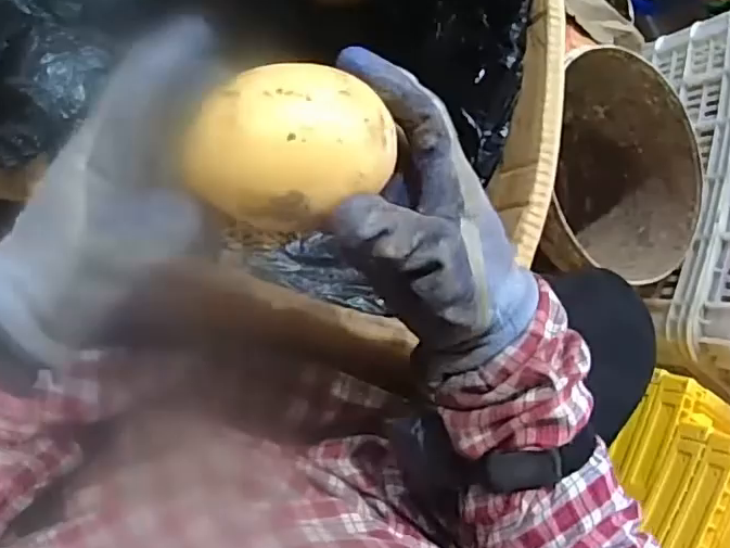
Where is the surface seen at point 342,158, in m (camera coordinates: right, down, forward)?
(-0.008, -0.048, 0.277)

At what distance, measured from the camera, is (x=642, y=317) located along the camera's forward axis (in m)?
0.485

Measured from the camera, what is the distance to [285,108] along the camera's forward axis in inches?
10.28

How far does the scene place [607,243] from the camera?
2.704 ft

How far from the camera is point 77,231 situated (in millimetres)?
244

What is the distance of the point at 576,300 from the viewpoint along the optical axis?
0.460 meters

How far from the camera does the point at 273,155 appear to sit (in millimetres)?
263

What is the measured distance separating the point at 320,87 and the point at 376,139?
0.034 metres

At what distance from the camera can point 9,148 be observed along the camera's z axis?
36.2 cm

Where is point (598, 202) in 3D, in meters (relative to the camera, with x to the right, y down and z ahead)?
(0.324, -0.096, 0.871)

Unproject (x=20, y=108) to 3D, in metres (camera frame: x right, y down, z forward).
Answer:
(-0.201, -0.104, 0.355)

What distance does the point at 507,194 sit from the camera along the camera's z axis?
51.7cm

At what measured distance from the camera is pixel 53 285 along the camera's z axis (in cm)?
23.9
